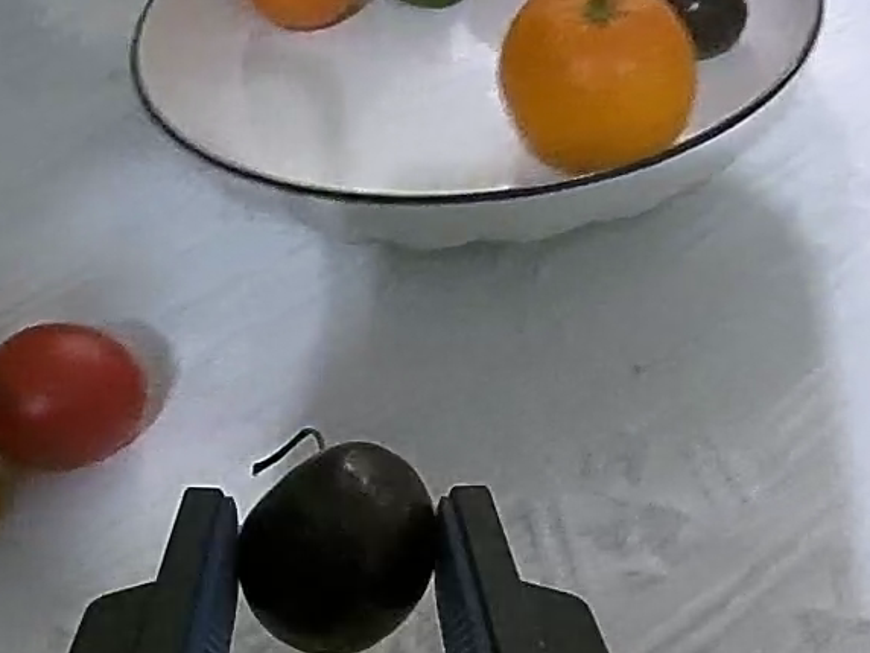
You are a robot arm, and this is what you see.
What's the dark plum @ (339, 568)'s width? about 2.8 cm
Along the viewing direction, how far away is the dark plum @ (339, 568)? about 10.9 cm
